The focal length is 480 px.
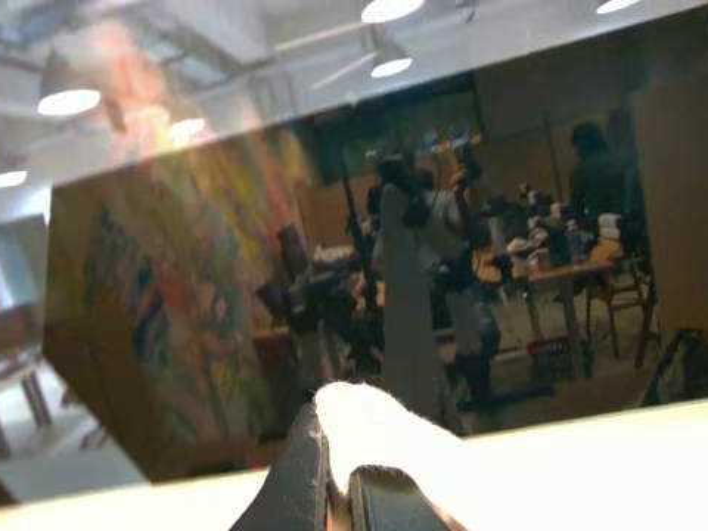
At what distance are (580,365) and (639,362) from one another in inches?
2.60

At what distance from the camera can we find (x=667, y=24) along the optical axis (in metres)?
0.496

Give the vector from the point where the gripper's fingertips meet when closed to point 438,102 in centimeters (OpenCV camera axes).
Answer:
(9.7, -21.3, 43.3)

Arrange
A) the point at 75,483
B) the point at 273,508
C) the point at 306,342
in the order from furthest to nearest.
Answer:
the point at 75,483
the point at 306,342
the point at 273,508

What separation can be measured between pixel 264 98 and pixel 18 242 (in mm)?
373

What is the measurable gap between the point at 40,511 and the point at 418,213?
2.242 feet

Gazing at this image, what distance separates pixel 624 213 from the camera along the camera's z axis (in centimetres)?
54.0

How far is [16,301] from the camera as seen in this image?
0.611m

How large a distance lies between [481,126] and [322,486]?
522 millimetres

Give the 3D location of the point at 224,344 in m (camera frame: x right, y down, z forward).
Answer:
(-0.165, 0.101, 0.605)

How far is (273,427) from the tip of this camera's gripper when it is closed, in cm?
56.7

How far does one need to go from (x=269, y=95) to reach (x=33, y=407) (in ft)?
1.762

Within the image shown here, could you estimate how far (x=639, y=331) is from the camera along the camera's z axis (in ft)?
1.857

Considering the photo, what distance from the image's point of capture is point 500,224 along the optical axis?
55.2 cm

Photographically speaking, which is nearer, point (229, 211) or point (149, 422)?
point (229, 211)

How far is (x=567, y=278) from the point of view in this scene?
56.0 cm

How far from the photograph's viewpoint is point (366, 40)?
0.520 m

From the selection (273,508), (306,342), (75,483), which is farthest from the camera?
(75,483)

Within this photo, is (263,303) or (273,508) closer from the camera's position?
(273,508)

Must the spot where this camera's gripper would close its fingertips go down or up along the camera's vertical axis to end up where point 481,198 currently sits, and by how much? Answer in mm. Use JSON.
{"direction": "up", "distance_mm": 110}

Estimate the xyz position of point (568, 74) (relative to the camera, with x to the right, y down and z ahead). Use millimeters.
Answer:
(227, -202, 513)

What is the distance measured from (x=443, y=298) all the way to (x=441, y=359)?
0.076 m

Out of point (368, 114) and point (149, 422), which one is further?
point (149, 422)

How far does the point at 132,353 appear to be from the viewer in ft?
2.023

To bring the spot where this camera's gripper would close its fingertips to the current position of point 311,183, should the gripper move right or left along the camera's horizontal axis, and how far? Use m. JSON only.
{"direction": "left", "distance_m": 0.045}

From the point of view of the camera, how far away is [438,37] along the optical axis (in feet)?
1.687

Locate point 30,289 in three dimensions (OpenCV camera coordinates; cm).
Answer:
(-42.6, 3.2, 60.6)
